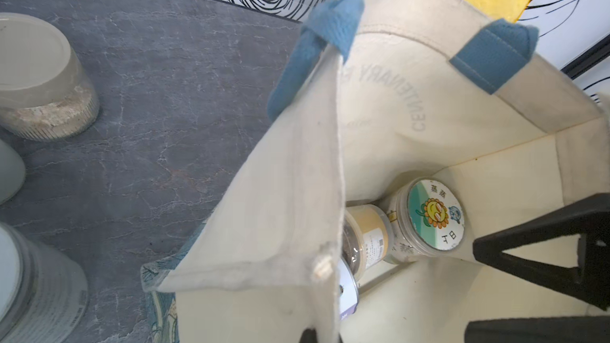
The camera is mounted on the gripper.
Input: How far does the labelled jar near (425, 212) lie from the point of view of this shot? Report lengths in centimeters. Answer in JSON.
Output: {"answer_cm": 27.5}
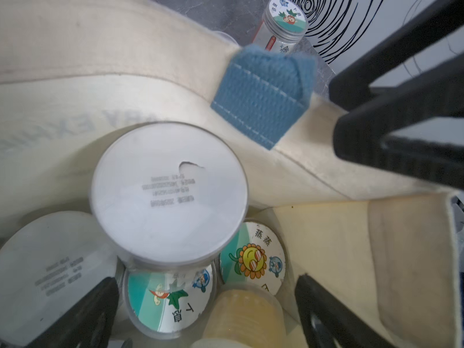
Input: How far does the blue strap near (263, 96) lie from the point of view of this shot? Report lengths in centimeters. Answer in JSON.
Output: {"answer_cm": 9.0}
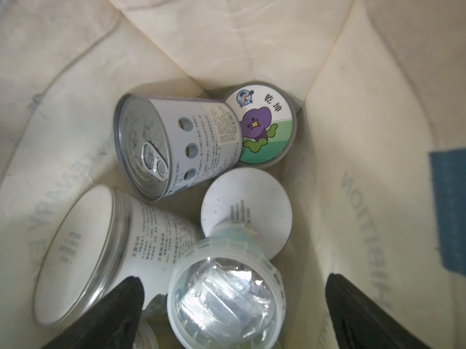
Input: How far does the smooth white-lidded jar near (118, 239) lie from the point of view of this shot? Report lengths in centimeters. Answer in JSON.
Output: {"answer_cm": 12.6}
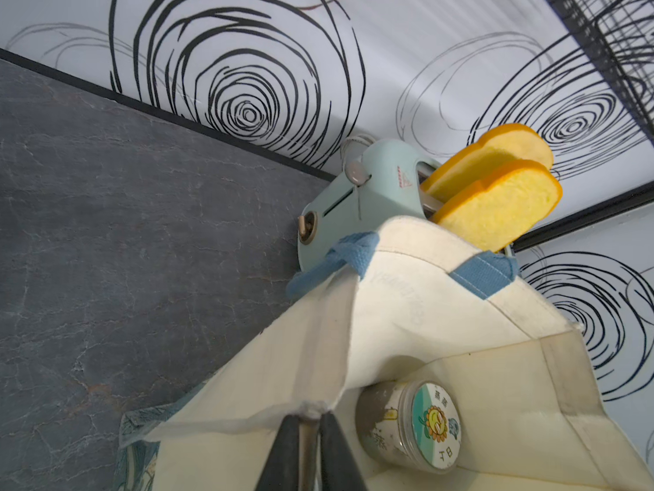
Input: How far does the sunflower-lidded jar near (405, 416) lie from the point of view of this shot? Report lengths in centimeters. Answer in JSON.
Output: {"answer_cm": 30.2}
